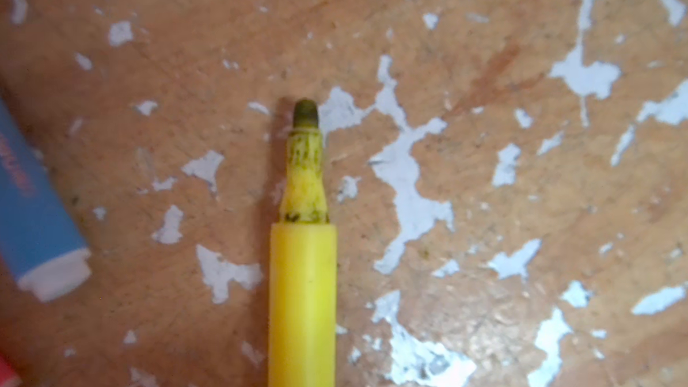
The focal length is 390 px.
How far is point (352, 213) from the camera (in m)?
0.10
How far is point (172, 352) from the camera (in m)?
0.10
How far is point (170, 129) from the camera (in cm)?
9.3
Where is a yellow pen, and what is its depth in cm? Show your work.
Location: (304, 235)
Endpoints: (268, 351), (334, 352)
Apparent span = √((334 − 268)² + (352 − 351)²) = 66 px
Physical span ≈ 1.4 cm
Depth = focal length × physical span ÷ apparent span = 390 × 1.4 ÷ 66 = 8.3 cm
